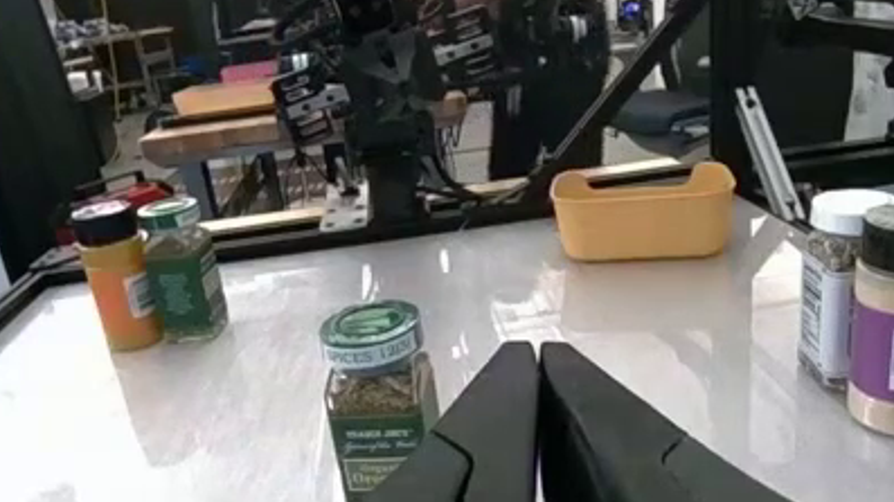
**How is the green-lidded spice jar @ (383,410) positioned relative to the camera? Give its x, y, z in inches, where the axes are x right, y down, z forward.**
(-1.5, 2.6, 12.1)

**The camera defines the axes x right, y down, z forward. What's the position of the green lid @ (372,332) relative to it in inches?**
(-1.7, 1.3, 12.1)

